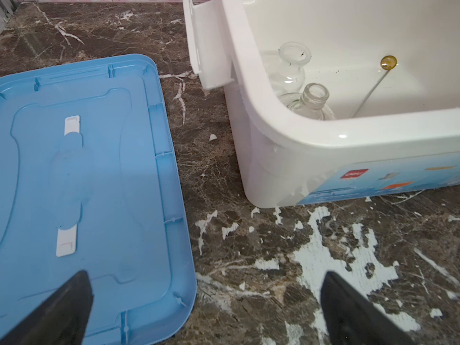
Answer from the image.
Q: To guide a person at the camera from the blue lid at pixel <64, 193> to the thin metal rod at pixel <379, 80>, do I say go left or right?
A: Right
Q: If the aim is to nudge the blue lid at pixel <64, 193> so it ends up nearer the thin metal rod at pixel <379, 80>, should the gripper contact the blue lid at pixel <64, 193> on its right or left side from the camera's perspective?
A: Left
